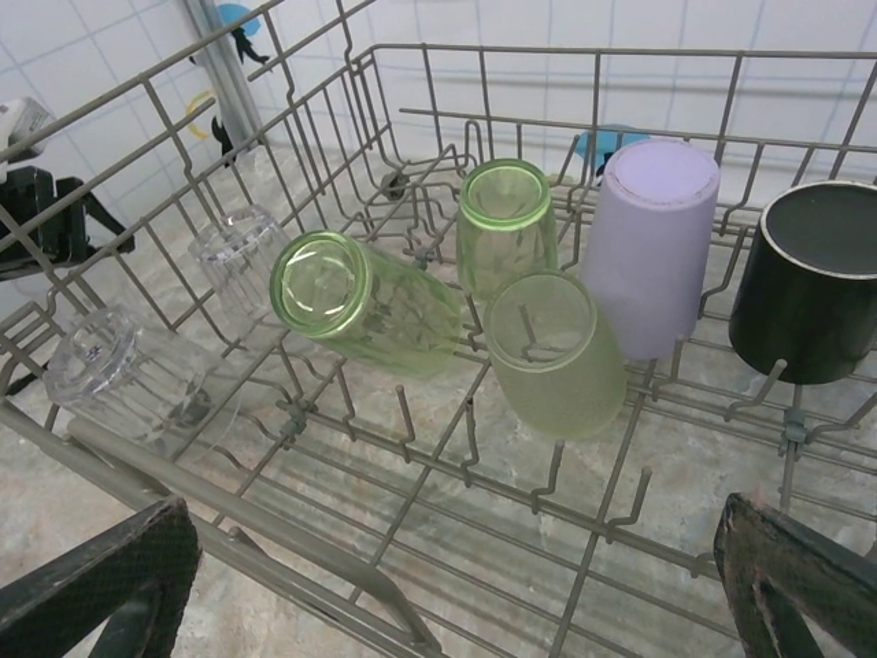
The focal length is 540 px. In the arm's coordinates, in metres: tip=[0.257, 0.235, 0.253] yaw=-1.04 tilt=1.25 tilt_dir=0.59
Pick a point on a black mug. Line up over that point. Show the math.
Black mug: at (816, 281)
Going straight down, the gripper lands: below the picture
Gap right in the picture: about 0.174 m
Gap up in the picture: about 0.176 m
Picture right, in the arm's axes = (cos(yaw), sin(yaw)) = (cos(-1.04), sin(-1.04)) = (0.506, -0.862)
Picture up, in the arm's axes = (-sin(yaw), cos(yaw)) = (0.862, 0.506)
Move = gap right * picture right + gap up * picture up = 0.174 * (0.506, -0.862) + 0.176 * (0.862, 0.506) = (0.240, -0.061) m
Target = tip + move = (0.257, 0.235) + (0.240, -0.061) = (0.497, 0.174) m
Distance to move = sqrt(0.240^2 + (-0.061)^2) = 0.248 m
Already lined up (within 0.02 m)? 0.248 >= 0.02, so no
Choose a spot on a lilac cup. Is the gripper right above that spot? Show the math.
Lilac cup: at (655, 240)
Going straight down, the gripper lands: below the picture
Gap right in the picture: about 0.100 m
Gap up in the picture: about 0.212 m
Picture right, in the arm's axes = (cos(yaw), sin(yaw)) = (cos(-1.04), sin(-1.04)) = (0.506, -0.862)
Picture up, in the arm's axes = (-sin(yaw), cos(yaw)) = (0.862, 0.506)
Move = gap right * picture right + gap up * picture up = 0.100 * (0.506, -0.862) + 0.212 * (0.862, 0.506) = (0.233, 0.021) m
Target = tip + move = (0.257, 0.235) + (0.233, 0.021) = (0.490, 0.256) m
Distance to move = sqrt(0.233^2 + 0.021^2) = 0.234 m
Lined up (within 0.02 m)? 0.234 >= 0.02, so no
